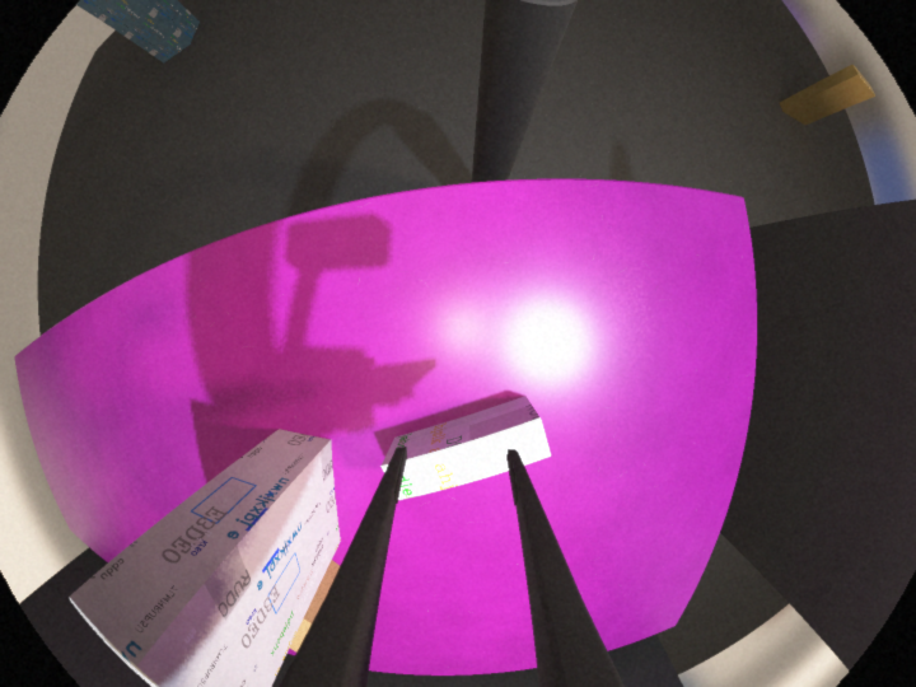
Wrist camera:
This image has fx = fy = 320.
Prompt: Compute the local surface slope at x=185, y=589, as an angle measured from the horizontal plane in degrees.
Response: around 90°

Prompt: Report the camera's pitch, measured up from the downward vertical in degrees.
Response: around 8°

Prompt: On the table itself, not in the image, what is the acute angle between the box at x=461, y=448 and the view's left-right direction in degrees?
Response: around 19°

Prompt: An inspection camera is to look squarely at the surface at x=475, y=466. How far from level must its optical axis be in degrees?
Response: around 90°

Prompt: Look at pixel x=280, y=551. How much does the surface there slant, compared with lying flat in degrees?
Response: around 90°

